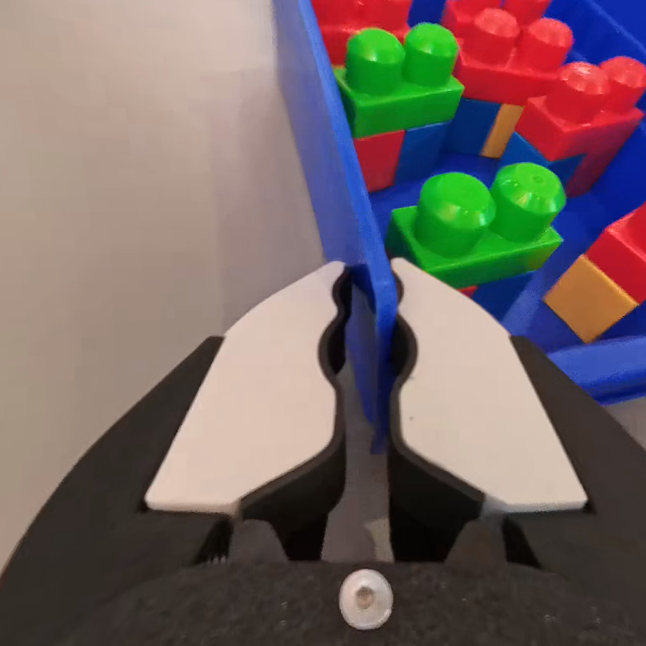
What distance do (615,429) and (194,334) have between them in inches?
6.56

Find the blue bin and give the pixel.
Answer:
(319, 136)

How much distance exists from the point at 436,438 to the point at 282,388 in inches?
1.17

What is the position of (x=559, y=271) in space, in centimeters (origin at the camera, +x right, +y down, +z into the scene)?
(13.1, -2.9, 22.5)

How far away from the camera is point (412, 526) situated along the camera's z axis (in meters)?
0.162

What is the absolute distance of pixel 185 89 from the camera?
11.10 inches

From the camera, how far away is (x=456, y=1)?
0.788 ft

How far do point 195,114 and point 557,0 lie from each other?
25.0cm

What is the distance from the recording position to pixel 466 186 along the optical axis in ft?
0.477

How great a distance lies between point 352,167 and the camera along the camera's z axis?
12.0 cm

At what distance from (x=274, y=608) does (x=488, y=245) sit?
5.52 inches

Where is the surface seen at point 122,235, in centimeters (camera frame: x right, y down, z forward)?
(-9.5, -4.4, 22.1)

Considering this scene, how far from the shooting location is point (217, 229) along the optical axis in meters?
0.228

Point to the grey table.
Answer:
(50, 170)

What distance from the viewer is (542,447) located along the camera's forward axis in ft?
0.224

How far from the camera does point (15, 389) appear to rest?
0.596 feet
